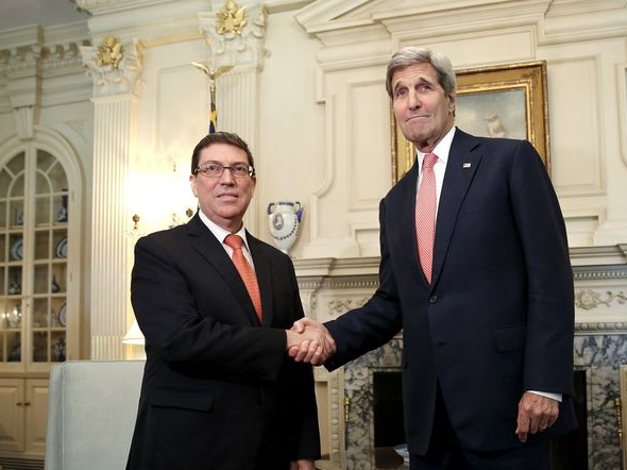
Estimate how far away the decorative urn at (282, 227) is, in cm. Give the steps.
Opposite edges: (286, 201), (287, 254)
Actual size ≈ 32.8 cm
Apparent size = sqrt((287 - 286)^2 + (254 - 201)^2) = 53 px
Focal length ≈ 670 px
Distance = focal length * actual size / apparent size = 670 * 32.8 / 53 = 414.6 cm
